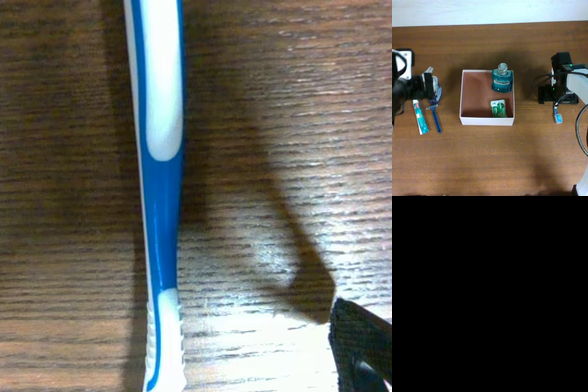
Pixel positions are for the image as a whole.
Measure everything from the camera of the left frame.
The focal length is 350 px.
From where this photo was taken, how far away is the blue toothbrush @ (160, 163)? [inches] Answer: 2.9 in
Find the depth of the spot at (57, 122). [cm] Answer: 7.5 cm
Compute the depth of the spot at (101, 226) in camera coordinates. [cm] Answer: 8.5 cm
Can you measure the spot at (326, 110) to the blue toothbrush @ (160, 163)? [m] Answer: 0.040 m
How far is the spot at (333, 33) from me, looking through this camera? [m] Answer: 0.080 m
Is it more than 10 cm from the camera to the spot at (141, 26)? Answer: no
